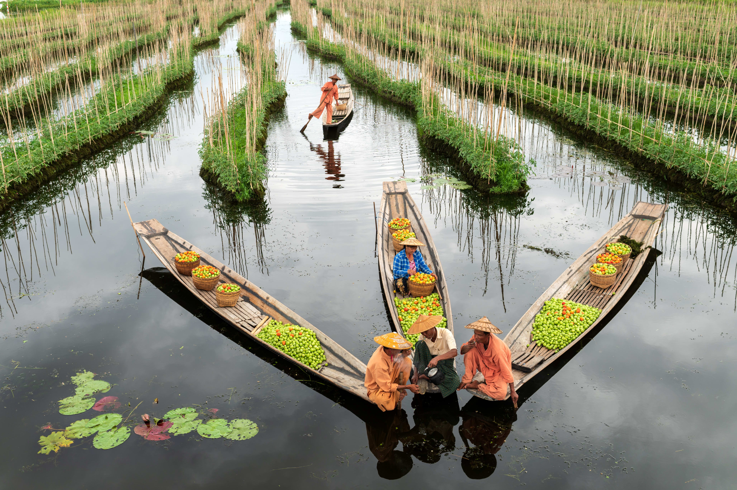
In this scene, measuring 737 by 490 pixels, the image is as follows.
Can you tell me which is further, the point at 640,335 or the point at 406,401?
the point at 640,335

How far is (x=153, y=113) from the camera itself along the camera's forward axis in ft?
61.4

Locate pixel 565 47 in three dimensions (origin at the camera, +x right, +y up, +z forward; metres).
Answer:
(7.37, 7.39, 19.14)

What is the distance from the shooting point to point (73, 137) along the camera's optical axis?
45.9ft

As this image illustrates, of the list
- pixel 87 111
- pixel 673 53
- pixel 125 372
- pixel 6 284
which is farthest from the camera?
pixel 673 53

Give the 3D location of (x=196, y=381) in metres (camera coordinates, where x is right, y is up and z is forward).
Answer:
(-2.20, -1.75, 6.55)

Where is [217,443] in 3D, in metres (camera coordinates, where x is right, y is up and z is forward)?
(-1.64, -2.16, 5.57)

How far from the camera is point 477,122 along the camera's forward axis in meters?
13.5

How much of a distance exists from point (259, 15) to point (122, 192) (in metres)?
28.6

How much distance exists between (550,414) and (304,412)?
283 centimetres

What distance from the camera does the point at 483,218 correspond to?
11.0 meters

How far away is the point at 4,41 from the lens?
75.3 ft

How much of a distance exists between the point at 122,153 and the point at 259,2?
32.4 meters

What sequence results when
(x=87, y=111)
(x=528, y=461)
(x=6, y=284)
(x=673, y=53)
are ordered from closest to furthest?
(x=528, y=461)
(x=6, y=284)
(x=87, y=111)
(x=673, y=53)

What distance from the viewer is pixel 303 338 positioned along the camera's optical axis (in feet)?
21.4

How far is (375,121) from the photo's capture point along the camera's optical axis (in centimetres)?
1803

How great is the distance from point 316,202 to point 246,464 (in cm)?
733

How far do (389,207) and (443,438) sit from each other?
5.07 meters

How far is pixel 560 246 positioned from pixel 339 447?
6109mm

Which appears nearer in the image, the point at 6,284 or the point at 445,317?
the point at 445,317

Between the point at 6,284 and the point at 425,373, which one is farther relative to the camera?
the point at 6,284

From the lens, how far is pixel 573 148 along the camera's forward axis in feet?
47.7

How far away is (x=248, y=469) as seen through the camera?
5.30 meters
